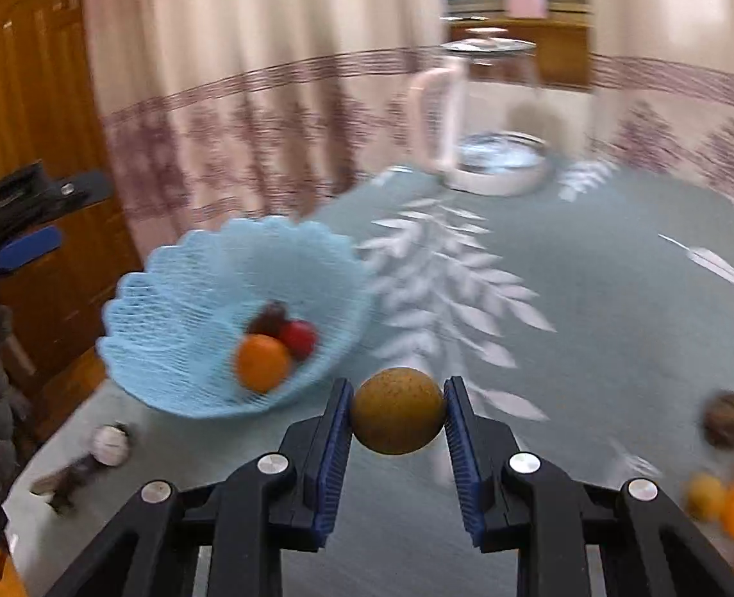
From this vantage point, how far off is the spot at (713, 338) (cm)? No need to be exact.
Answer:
Depth: 22 cm.
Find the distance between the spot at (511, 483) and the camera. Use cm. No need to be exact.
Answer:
7 cm, roughly.
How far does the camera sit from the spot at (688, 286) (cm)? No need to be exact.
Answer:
27 cm.
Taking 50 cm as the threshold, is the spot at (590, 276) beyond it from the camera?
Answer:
nope
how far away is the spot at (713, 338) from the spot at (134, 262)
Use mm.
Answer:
My estimate is 2004 mm.
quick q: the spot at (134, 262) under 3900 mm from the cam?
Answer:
yep
